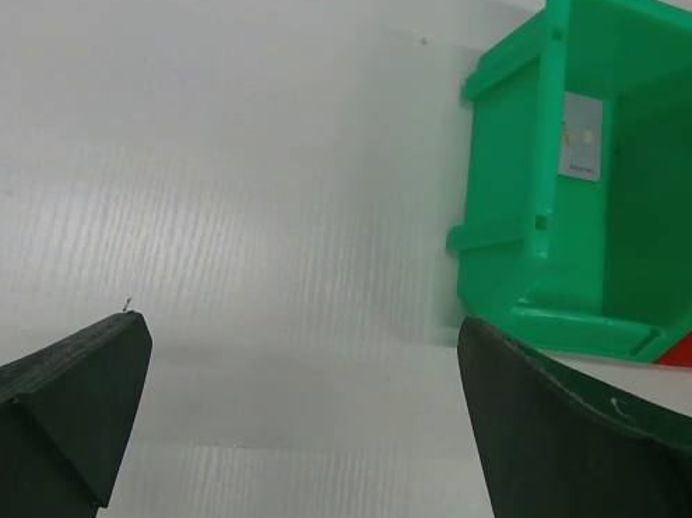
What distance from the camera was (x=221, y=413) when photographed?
0.269 metres

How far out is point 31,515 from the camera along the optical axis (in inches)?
3.47

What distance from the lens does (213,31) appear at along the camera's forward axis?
286 millimetres

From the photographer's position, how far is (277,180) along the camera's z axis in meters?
0.289

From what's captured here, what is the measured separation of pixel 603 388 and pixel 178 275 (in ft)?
0.709

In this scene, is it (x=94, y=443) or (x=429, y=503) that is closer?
(x=94, y=443)

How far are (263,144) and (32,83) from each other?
4.54 inches

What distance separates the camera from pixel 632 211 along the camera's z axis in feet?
1.100

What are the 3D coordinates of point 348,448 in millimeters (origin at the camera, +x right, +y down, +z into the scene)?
(1, 100, 288)

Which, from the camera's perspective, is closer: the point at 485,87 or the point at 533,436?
the point at 533,436

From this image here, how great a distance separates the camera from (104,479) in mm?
118

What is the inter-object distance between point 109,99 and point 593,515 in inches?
10.59

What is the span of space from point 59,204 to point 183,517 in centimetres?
16.2

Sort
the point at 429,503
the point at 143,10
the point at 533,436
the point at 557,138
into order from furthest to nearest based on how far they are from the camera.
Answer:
the point at 429,503 → the point at 143,10 → the point at 557,138 → the point at 533,436

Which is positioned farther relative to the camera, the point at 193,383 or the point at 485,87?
the point at 485,87

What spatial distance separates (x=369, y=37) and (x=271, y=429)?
223 mm

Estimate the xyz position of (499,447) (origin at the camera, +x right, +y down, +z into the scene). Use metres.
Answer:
(0.032, 0.039, 0.115)

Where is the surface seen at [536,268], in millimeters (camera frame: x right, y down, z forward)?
(85, 4, 248)

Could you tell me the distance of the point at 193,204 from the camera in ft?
0.900

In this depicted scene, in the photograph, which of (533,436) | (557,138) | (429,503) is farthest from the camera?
(429,503)

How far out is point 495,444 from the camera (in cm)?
11.7

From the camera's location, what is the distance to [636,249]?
1.071ft

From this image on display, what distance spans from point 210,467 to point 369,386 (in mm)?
91
